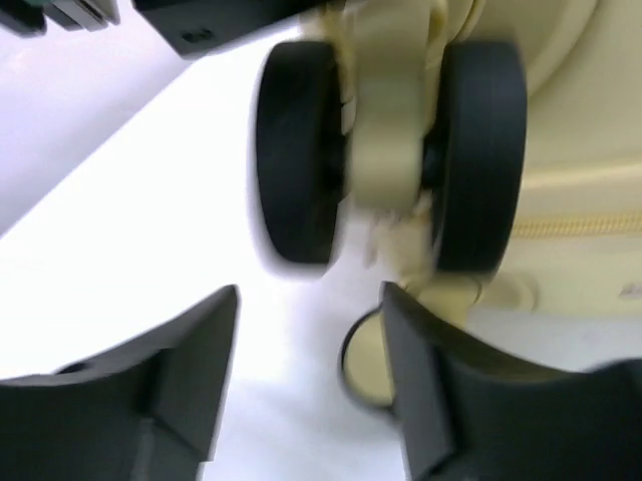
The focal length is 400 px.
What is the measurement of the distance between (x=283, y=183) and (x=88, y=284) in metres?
0.351

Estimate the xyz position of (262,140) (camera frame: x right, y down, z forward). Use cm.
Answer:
(-1.3, -2.3, 8.8)

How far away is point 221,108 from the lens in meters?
0.504

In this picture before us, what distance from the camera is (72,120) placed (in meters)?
0.544

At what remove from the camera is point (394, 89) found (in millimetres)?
91

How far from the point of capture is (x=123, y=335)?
1.028 ft

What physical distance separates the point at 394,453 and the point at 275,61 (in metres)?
0.197

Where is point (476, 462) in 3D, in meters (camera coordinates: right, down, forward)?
(0.025, 0.036, 0.064)

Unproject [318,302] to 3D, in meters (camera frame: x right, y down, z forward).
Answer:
(-0.003, 0.041, 0.278)

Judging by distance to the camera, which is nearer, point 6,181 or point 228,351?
point 228,351

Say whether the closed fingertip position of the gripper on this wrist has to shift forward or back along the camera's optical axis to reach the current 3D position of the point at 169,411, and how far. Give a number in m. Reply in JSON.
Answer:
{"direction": "back", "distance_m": 0.067}

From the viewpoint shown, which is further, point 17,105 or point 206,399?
point 17,105

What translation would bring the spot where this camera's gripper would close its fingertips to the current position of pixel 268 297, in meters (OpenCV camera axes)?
(-0.035, 0.021, 0.145)

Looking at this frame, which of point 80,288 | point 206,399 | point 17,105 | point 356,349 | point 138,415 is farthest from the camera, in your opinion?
point 17,105

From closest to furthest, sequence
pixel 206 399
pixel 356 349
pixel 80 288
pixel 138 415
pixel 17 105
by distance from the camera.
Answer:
1. pixel 138 415
2. pixel 206 399
3. pixel 356 349
4. pixel 80 288
5. pixel 17 105

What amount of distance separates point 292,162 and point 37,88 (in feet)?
1.904

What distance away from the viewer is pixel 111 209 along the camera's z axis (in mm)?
433

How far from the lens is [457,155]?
0.082 m

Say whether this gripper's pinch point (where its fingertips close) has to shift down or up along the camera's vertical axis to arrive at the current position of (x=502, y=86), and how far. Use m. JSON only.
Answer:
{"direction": "up", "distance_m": 0.051}

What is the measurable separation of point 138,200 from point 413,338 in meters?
0.404

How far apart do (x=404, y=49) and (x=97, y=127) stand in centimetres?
60.4

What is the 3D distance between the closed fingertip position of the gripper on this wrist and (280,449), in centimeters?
12.6

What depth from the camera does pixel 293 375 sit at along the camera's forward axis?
0.250 metres

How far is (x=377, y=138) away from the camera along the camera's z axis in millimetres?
91

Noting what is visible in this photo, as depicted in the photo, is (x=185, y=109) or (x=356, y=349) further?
(x=185, y=109)

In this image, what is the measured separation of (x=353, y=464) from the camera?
20.9 centimetres

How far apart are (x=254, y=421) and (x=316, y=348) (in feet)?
0.190
